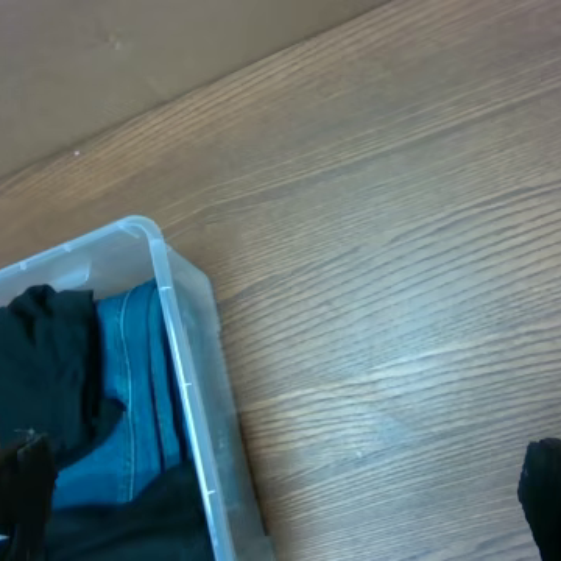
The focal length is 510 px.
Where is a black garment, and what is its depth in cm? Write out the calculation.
Pixel: (36, 345)
Endpoints: (23, 294), (70, 464)
Apparent span = √((70 − 23)² + (464 − 294)²) = 176 px
Physical span ≈ 16.5 cm
Depth = focal length × physical span / apparent span = 510 × 16.5 / 176 = 47.8 cm
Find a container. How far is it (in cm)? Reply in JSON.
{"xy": [120, 256], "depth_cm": 46.9}
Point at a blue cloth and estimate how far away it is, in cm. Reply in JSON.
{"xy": [144, 449], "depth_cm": 45.9}
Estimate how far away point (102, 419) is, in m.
0.464
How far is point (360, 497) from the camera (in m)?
0.463
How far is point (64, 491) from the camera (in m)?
0.484
